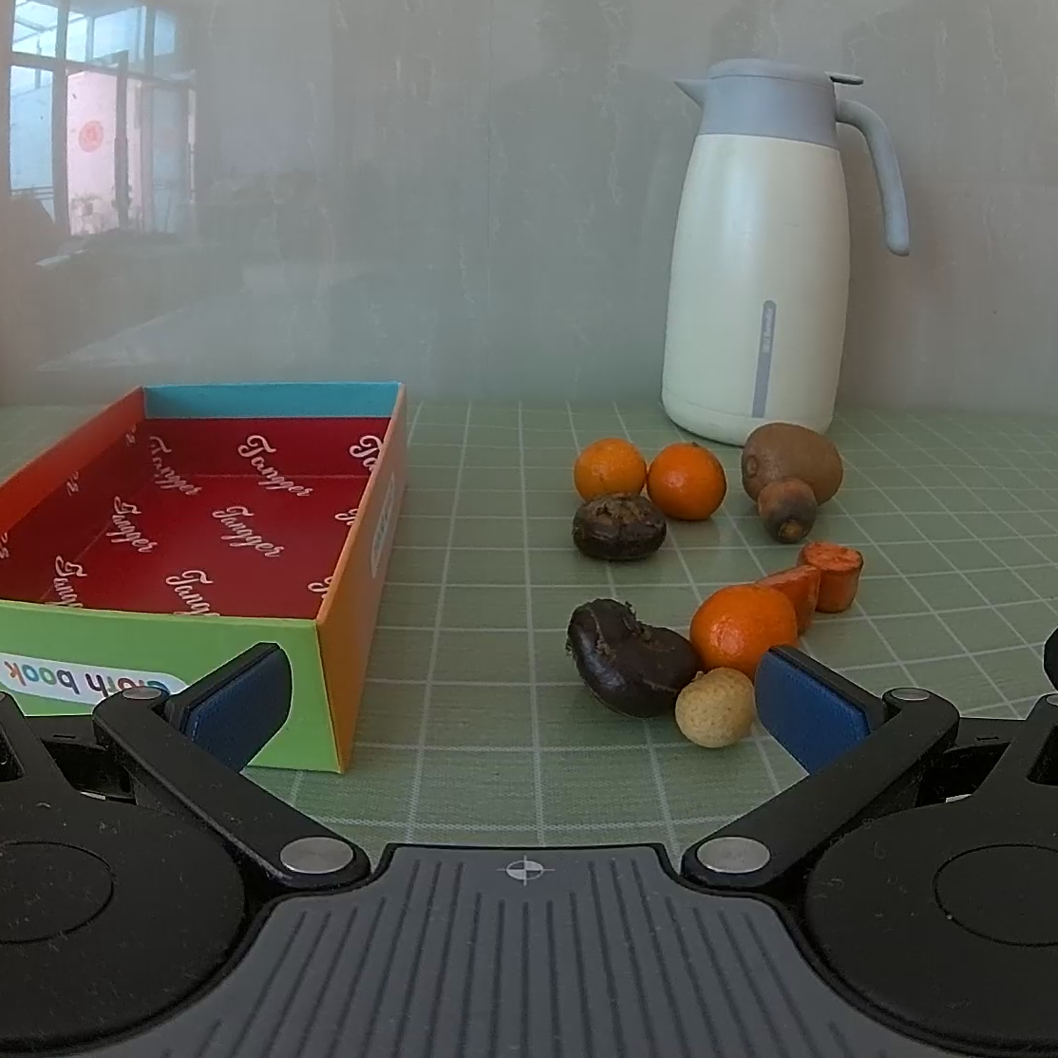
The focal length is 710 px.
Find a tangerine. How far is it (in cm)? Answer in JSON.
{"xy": [740, 622], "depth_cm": 23.6}
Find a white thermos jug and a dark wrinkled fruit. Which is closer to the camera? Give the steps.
White thermos jug: pixel (761, 236), depth ≈ 42.2 cm
Dark wrinkled fruit: pixel (633, 665), depth ≈ 22.0 cm
Comparison: 22.0 < 42.2
Answer: dark wrinkled fruit
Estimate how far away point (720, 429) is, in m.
0.470
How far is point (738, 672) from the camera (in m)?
0.221
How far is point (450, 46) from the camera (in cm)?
48.6
